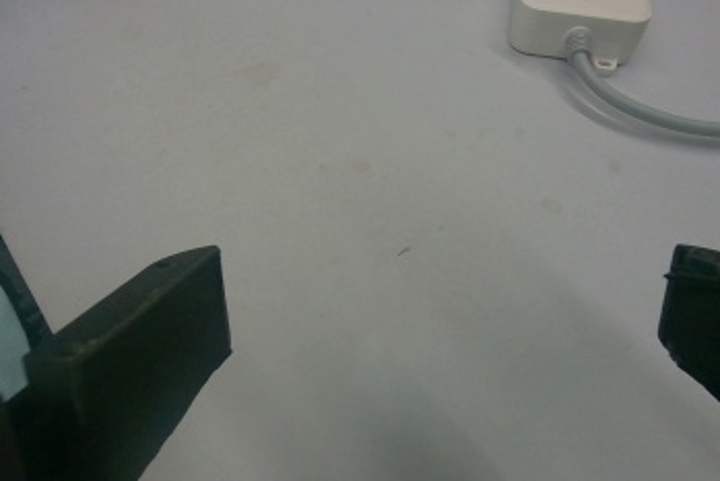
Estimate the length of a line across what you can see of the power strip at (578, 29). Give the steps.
True span ≈ 7.0 cm
Edges: (510, 29), (644, 29)
Span in pixels = 644 - 510 = 134 px
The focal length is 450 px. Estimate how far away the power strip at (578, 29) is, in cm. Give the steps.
Depth = focal length * true span / span in pixels = 450 * 7.0 / 134 = 23.5 cm
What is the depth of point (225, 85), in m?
0.242
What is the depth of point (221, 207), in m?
0.199
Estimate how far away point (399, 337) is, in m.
0.169
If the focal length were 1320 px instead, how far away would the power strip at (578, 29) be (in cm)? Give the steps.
Depth = focal length * true span / span in pixels = 1320 * 7.0 / 134 = 69.0 cm
